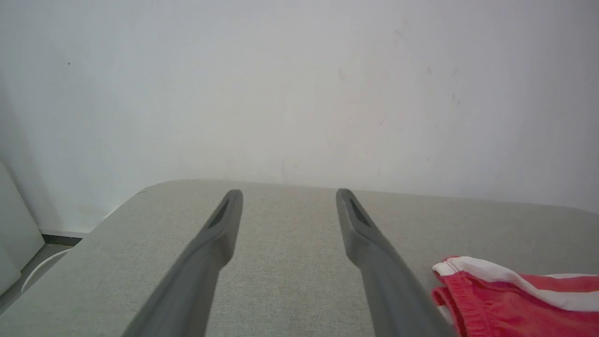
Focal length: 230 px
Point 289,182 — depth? 0.653 m
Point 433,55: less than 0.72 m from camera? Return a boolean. true
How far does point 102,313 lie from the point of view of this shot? 0.217 m
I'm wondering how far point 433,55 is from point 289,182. 0.469 m
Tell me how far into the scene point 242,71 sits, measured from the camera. 0.533 m
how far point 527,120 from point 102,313 0.917 m
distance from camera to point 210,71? 0.532 m
